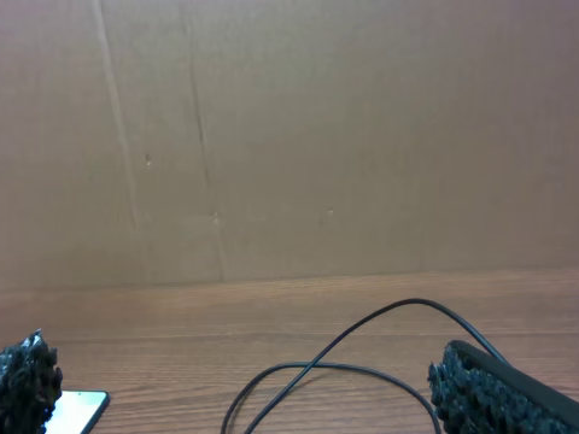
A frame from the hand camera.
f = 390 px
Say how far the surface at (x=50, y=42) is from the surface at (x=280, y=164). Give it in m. The Euclidean distance from the surface at (x=50, y=42) to the surface at (x=280, y=164) measures 0.412 meters.
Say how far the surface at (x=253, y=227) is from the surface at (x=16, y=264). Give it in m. The Euclidean distance from the surface at (x=253, y=227) to the surface at (x=16, y=264) measures 0.477 meters.
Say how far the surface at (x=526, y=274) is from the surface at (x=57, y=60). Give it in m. The Euclidean distance from the surface at (x=526, y=274) to the surface at (x=57, y=60) measures 0.800 meters.
